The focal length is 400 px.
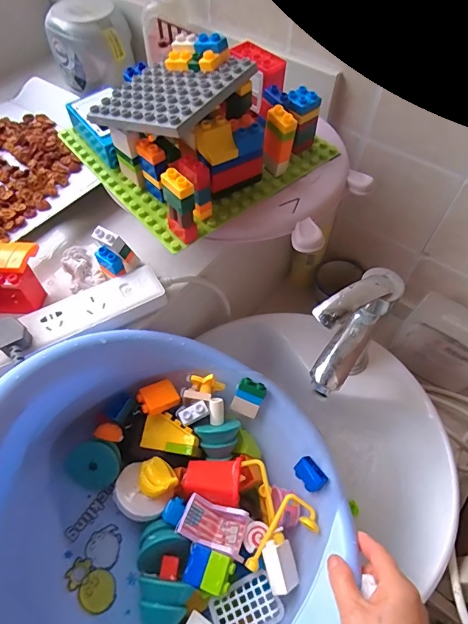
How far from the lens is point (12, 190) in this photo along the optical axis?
58.9 cm

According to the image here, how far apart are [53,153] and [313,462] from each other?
59.2 cm

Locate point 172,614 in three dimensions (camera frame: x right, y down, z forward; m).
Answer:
(-0.055, 0.271, 0.359)

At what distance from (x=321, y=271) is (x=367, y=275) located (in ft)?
0.990

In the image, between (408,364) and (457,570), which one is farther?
(408,364)

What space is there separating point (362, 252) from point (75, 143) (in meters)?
0.510

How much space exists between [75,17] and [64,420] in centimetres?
65.6

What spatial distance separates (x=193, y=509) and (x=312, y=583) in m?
0.130

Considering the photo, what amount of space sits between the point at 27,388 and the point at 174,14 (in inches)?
23.16

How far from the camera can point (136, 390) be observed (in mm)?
464

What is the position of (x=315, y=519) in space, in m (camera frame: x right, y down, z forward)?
(0.084, 0.213, 0.411)

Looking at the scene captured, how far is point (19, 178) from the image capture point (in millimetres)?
604

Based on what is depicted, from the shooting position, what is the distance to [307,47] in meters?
0.568

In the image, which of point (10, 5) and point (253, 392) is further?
point (10, 5)

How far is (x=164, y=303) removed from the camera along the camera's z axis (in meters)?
0.481

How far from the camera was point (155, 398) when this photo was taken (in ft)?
1.519

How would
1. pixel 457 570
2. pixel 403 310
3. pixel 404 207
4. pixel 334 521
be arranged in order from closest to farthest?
1. pixel 334 521
2. pixel 457 570
3. pixel 404 207
4. pixel 403 310

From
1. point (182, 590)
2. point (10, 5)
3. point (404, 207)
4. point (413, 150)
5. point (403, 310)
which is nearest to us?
point (182, 590)

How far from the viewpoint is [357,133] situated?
23.59 inches

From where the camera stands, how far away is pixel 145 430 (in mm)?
447

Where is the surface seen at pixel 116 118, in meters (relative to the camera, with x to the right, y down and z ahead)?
(-0.114, -0.187, 0.387)

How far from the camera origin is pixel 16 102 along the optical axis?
2.377 ft

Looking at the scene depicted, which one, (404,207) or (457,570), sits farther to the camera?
(404,207)
